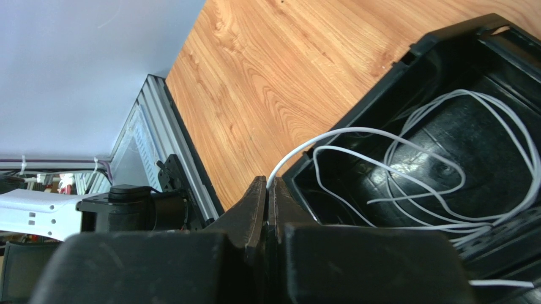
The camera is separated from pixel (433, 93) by 8.5 in.
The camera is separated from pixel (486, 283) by 5.3 in.
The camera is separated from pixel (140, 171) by 23.2 in.
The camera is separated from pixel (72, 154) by 25.9 in.
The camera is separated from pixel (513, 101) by 7.4 in.
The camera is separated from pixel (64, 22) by 17.4 in.
